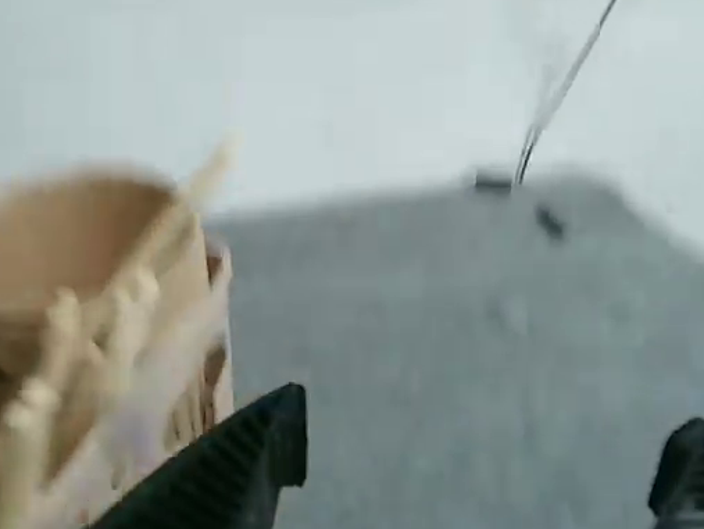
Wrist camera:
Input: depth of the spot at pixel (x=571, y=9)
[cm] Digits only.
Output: 56.7
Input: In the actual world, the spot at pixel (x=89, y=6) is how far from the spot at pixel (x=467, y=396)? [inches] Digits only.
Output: 14.2
